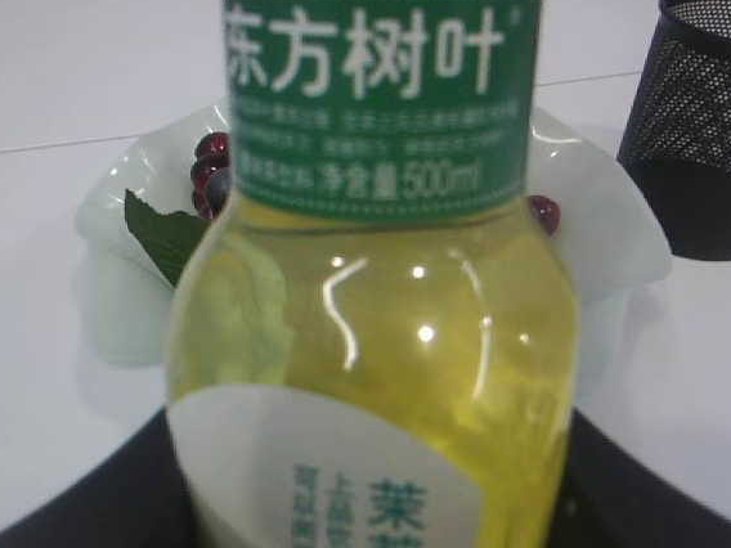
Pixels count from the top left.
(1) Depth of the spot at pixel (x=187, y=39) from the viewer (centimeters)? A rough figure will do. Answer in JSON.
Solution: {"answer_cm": 51}
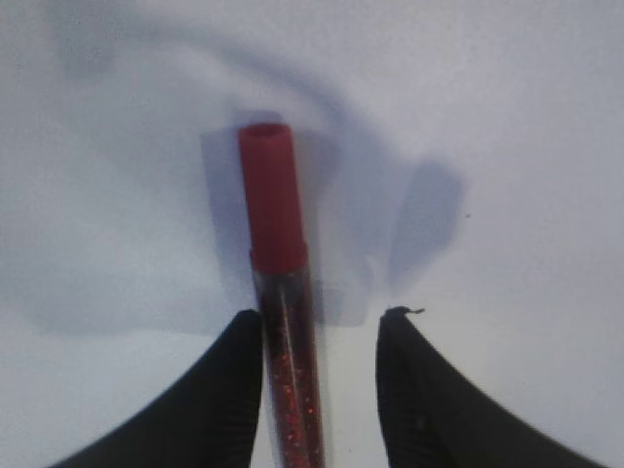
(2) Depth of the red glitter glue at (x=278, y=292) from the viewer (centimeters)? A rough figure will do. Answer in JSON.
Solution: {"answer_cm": 11}
